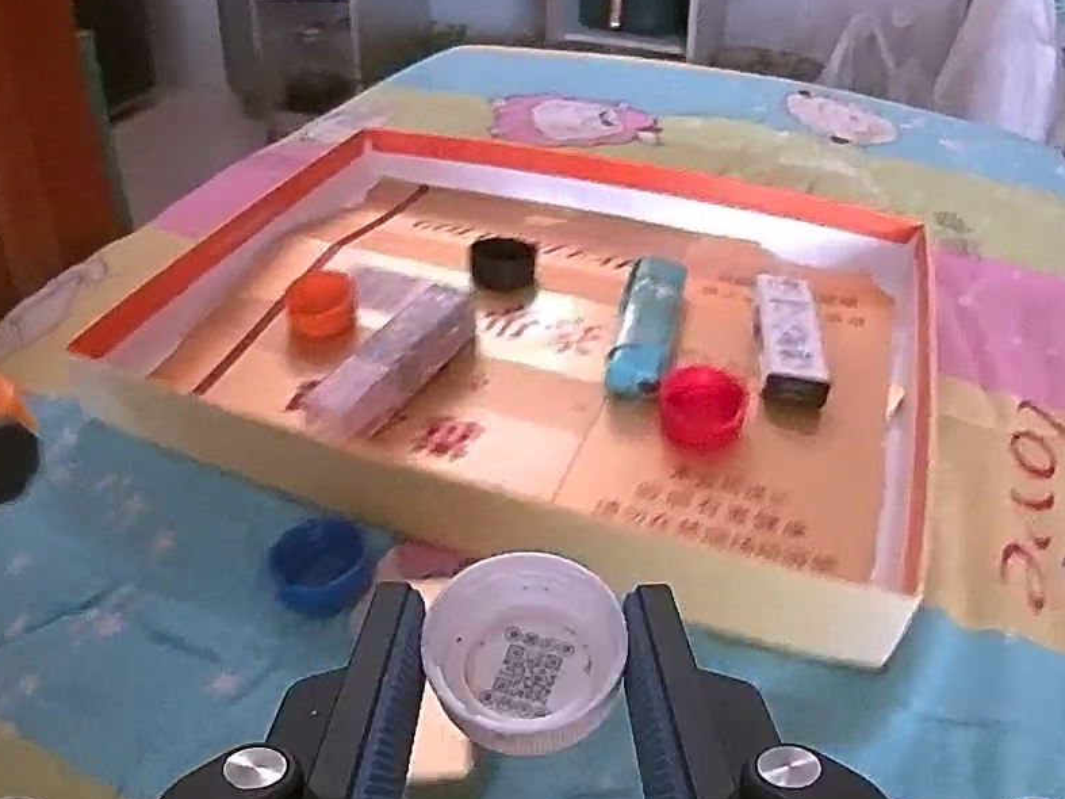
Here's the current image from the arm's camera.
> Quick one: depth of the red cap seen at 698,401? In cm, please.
It's 28.8 cm away.
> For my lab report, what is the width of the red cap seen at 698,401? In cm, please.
About 3.2 cm.
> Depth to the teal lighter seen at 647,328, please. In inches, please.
It's about 12.3 in away.
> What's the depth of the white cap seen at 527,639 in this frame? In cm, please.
The white cap seen at 527,639 sits about 12.0 cm away.
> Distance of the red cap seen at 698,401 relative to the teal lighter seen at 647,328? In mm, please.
Somewhere around 39 mm.
